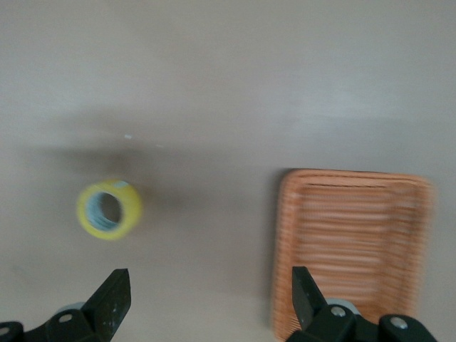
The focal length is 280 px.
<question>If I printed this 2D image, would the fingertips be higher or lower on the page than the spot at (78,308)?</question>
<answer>In the 2D image, the fingertips appear higher than the spot at (78,308).</answer>
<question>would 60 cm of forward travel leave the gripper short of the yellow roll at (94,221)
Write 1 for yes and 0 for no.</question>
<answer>0</answer>
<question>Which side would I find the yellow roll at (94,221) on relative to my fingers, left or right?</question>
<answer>Pretty sure it's left.</answer>
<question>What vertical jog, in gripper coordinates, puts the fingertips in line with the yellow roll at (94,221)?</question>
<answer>Move the gripper 6.9 cm down.</answer>
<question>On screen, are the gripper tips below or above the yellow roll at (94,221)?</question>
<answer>The gripper tips appear below the yellow roll at (94,221) in the frame.</answer>
